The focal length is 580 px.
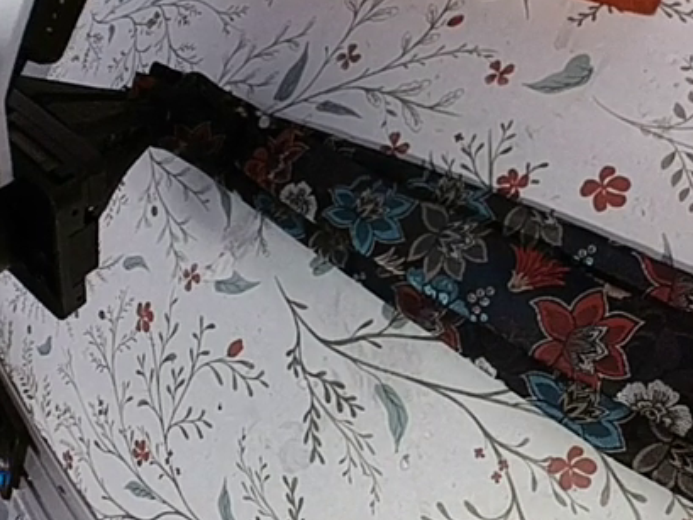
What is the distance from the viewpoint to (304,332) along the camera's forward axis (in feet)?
0.818

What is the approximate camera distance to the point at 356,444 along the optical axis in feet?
0.727

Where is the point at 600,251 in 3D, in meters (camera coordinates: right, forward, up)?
(0.081, 0.173, 0.003)

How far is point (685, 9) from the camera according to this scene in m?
0.177

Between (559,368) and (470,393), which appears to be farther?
(470,393)

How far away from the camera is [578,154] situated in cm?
19.3

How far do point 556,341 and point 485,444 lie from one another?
49mm

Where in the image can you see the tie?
(576, 331)

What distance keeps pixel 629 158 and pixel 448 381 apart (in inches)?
4.05

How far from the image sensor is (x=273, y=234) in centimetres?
27.4

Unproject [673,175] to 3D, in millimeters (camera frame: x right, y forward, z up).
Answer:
(109, 171, 29)

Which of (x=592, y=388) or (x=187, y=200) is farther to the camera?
(x=187, y=200)

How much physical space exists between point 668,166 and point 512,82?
0.073 metres

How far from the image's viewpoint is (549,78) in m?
0.206

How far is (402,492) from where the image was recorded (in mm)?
205

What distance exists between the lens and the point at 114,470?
314 millimetres

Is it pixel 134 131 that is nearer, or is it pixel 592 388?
pixel 592 388

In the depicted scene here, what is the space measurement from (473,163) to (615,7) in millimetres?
86
